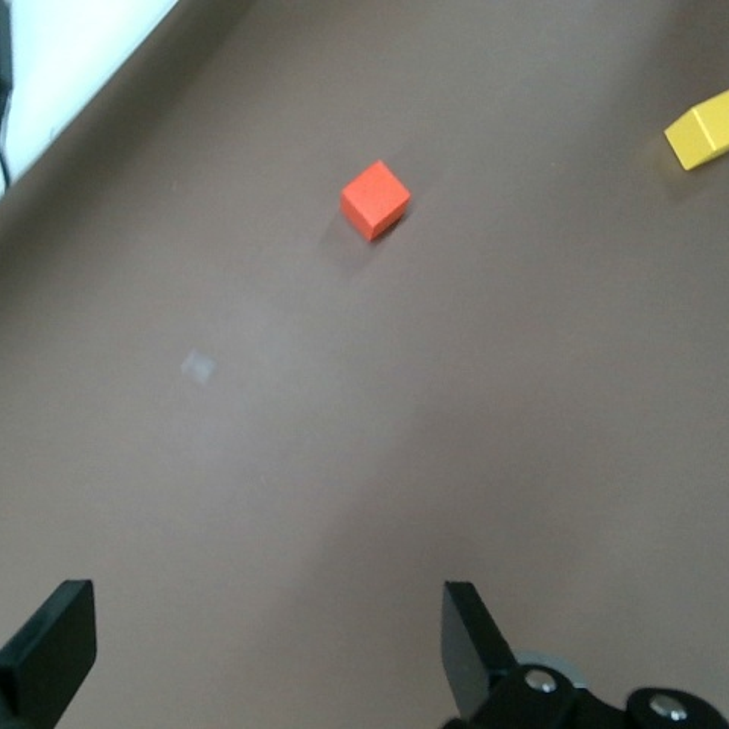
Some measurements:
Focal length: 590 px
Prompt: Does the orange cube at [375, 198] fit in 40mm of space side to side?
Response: No

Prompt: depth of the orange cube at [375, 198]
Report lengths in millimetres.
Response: About 579mm

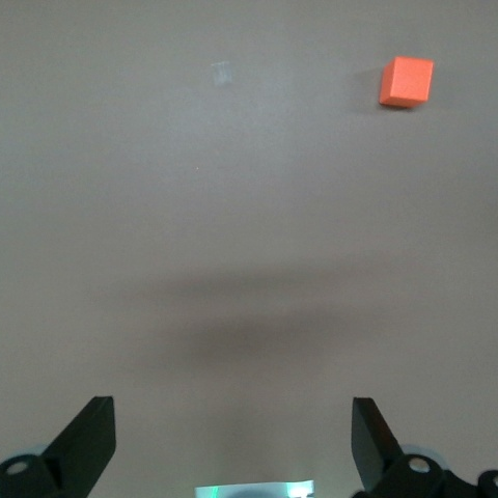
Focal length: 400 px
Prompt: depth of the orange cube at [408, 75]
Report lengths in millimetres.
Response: About 509mm

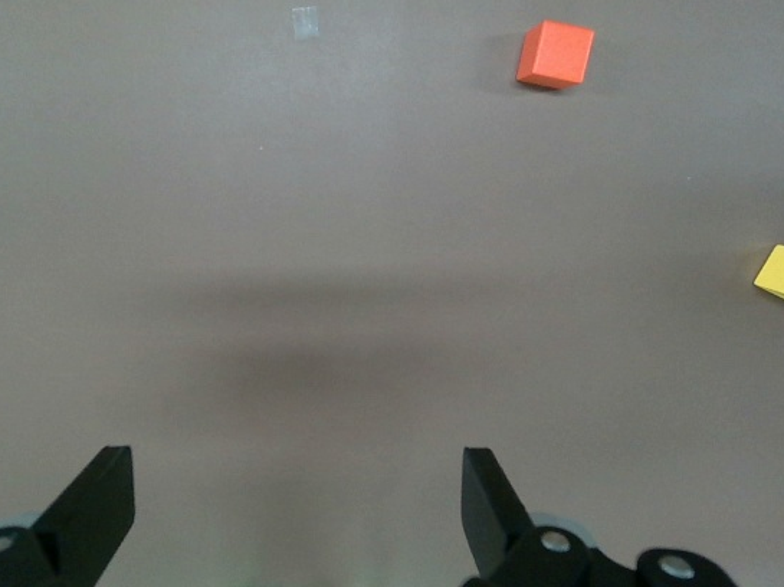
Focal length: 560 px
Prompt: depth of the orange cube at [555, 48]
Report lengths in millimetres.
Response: About 519mm

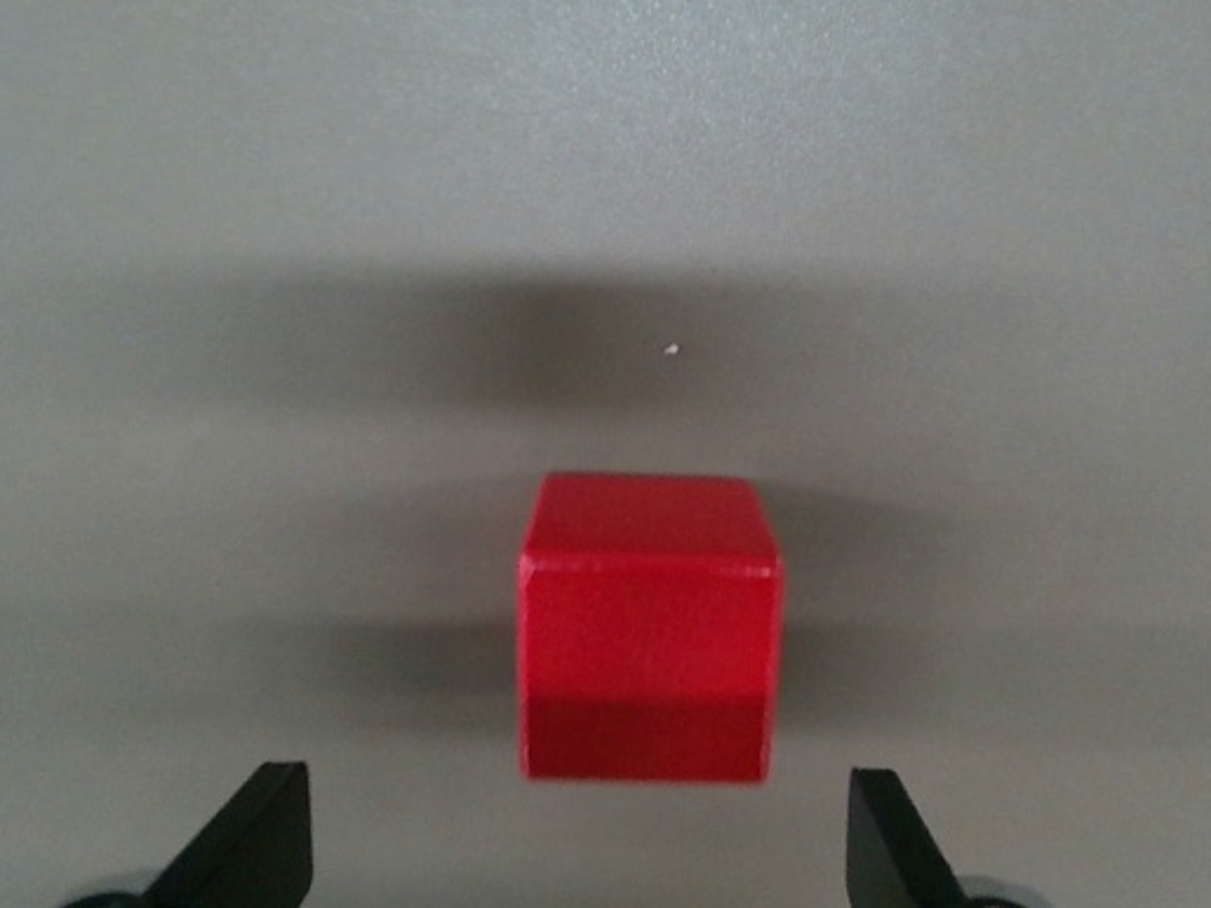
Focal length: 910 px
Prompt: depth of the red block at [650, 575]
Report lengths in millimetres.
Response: About 168mm

